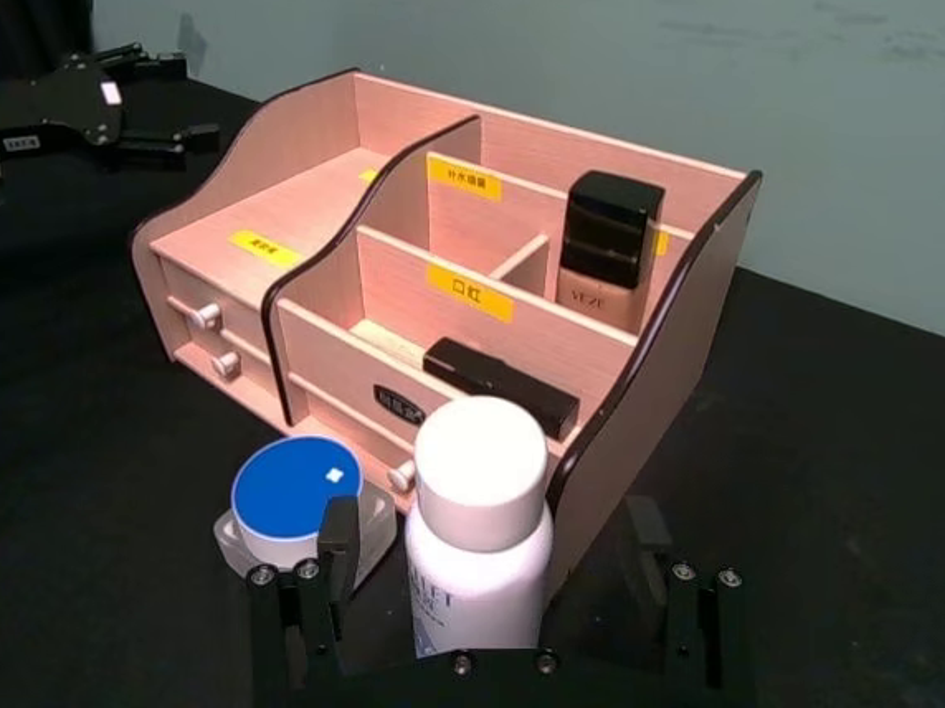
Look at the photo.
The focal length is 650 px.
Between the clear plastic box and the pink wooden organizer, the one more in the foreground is the clear plastic box.
